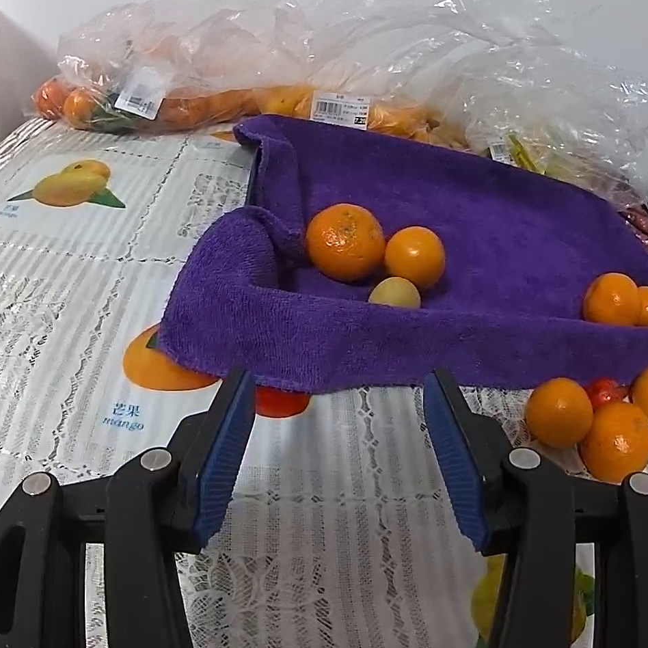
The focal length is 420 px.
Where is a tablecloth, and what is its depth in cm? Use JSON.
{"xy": [4, 290], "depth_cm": 16.5}
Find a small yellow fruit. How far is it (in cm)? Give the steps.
Location: (394, 292)
Edges: (372, 290), (419, 293)
Apparent size = √((419 - 372)² + (293 - 290)²) = 47 px
Actual size ≈ 2.2 cm
Distance = focal length · actual size / apparent size = 420 · 2.2 / 47 = 19.7 cm
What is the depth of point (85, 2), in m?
0.364
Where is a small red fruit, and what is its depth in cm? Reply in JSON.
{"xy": [605, 390], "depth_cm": 18.3}
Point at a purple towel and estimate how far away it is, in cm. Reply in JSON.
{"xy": [483, 221], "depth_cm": 32.3}
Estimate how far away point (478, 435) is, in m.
0.083
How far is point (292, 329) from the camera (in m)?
0.158
